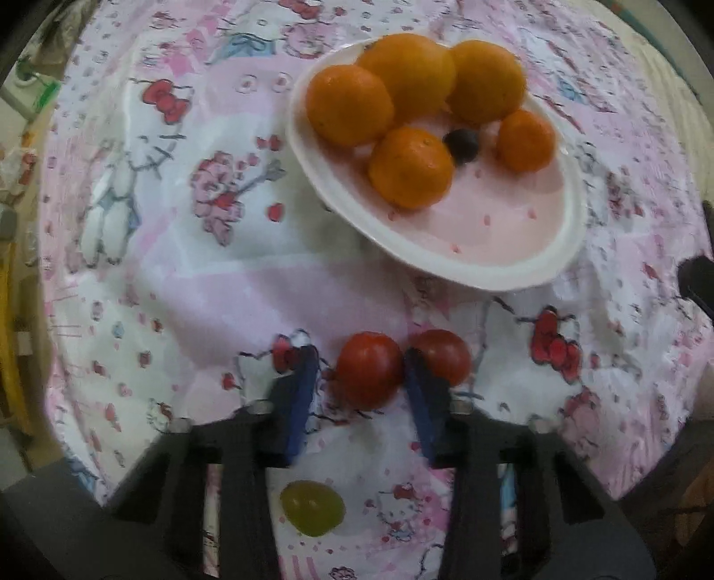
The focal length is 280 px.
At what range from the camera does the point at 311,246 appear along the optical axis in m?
0.128

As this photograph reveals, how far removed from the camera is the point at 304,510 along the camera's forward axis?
95mm

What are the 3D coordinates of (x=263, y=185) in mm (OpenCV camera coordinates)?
(-47, -50, 125)

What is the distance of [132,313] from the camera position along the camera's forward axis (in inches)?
4.10

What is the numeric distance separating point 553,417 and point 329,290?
161 mm

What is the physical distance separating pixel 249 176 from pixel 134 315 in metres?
0.093

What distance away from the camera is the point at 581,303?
0.142m

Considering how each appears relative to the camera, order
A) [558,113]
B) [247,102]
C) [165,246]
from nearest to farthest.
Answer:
[165,246]
[247,102]
[558,113]

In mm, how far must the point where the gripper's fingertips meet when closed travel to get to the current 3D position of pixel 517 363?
96

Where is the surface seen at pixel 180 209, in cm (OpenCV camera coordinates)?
(-8.9, -3.9, 11.3)

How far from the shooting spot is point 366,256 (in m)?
0.133

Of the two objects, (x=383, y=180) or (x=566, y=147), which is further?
(x=566, y=147)

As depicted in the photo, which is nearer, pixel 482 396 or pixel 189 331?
pixel 189 331

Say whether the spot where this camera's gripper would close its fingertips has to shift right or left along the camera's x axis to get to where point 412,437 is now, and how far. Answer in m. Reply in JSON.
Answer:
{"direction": "right", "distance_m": 0.028}

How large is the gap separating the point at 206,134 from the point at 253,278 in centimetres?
9.2

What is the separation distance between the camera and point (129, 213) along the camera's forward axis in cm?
9.7

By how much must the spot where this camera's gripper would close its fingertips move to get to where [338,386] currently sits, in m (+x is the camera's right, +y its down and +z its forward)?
(-0.009, 0.010, -0.013)

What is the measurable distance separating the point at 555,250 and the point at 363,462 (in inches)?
6.14

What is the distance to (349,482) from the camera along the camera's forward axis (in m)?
0.117

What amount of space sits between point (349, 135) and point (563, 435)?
0.714 ft

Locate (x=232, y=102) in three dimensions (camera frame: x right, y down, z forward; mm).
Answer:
(-76, -111, 126)

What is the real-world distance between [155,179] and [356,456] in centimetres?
17.9

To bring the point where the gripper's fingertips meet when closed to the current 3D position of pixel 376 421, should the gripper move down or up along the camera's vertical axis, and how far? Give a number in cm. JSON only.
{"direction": "down", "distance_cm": 3.4}

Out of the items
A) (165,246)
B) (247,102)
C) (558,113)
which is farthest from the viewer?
(558,113)

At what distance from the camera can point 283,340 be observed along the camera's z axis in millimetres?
124

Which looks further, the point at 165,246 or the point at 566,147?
the point at 566,147

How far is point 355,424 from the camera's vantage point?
125mm
